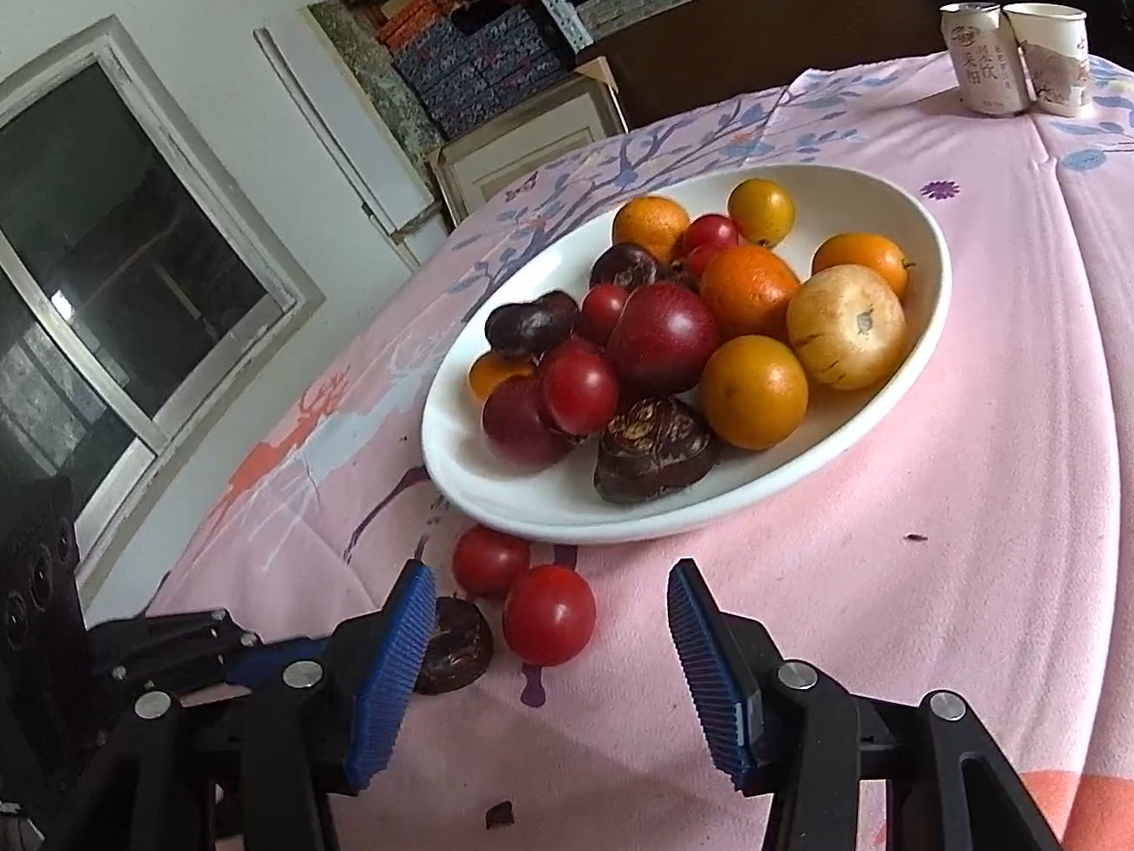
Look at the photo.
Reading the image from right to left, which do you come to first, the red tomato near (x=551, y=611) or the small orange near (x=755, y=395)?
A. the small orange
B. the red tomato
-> A
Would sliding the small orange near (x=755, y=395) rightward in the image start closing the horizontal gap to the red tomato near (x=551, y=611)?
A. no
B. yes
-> A
